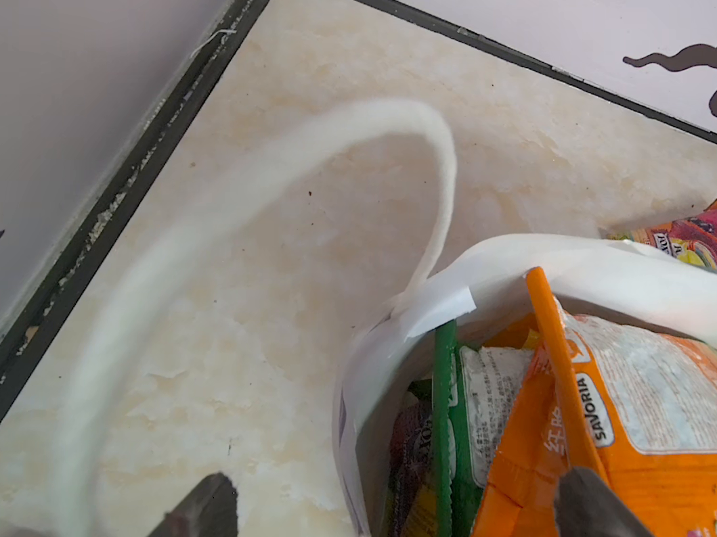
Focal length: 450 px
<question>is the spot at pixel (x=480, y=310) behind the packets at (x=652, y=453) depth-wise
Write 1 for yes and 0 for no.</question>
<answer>1</answer>
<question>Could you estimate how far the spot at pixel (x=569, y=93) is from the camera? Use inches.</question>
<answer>20.1 inches</answer>
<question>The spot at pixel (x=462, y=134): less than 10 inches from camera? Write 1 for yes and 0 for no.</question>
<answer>0</answer>
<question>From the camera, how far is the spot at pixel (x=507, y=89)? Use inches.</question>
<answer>19.7 inches</answer>
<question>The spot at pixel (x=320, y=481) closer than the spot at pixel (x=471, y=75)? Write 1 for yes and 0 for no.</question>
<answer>1</answer>
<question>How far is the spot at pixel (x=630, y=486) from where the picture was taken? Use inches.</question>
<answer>5.3 inches</answer>
